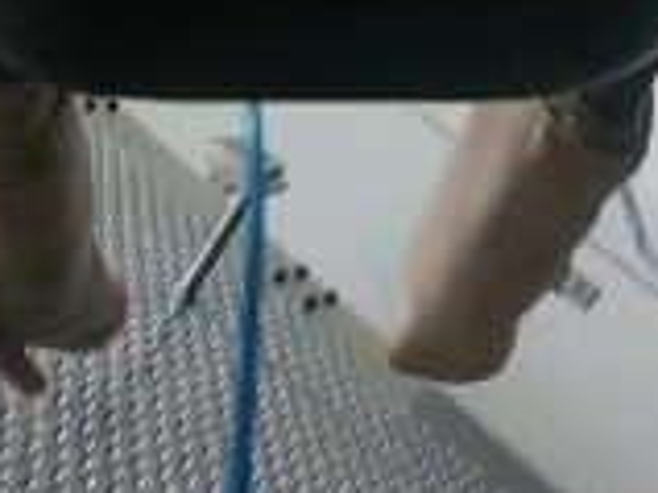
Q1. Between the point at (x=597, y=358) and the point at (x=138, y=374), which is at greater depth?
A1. The point at (x=597, y=358).

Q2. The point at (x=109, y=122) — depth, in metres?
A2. 0.95 m.

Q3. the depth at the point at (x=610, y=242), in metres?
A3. 1.30 m.

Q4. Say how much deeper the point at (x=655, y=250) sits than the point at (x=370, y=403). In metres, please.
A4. 0.53 m.

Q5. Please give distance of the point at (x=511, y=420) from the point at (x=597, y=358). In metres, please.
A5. 0.11 m.

